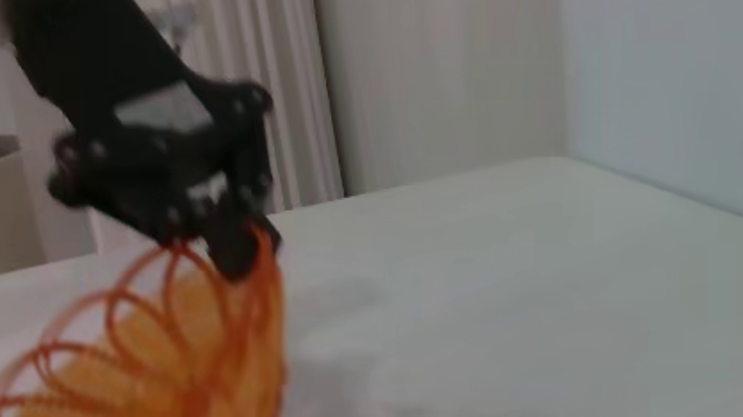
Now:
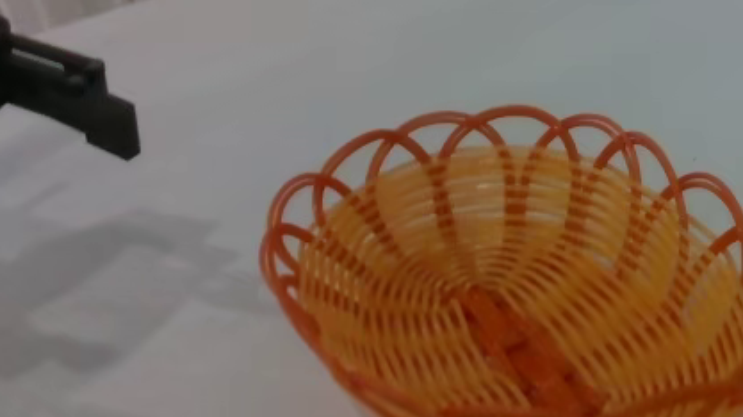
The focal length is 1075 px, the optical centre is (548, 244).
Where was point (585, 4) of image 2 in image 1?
[647, 267]
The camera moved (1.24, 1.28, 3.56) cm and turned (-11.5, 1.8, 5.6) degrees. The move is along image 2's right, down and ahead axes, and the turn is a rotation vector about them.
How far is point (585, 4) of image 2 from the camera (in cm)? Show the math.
Same point in image 1: (647, 267)
Lens distortion: small
Without the rotation = (647, 267) rotated by (11.5, -1.8, -5.6) degrees = (605, 41)
Disparity in y = 41 - 4 = 37 px
Pixels from centre = 41 - 244 = -203 px
Depth = (focal length * move down - pixels from centre * move ahead) / disparity = (1075 * 1.28 - (-203) * 3.56) / 37 = (1376 - (-722.68)) / 37 = 2098.68 / 37 = 56.7 cm
